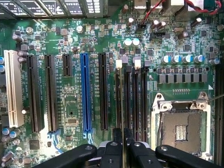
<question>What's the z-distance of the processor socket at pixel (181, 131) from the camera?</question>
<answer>It's 0.194 m away.</answer>
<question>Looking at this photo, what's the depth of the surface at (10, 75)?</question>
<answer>I'd say 0.169 m.</answer>
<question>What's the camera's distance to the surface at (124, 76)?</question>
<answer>The depth is 0.186 m.</answer>
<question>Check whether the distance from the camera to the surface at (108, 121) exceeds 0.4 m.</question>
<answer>No.</answer>
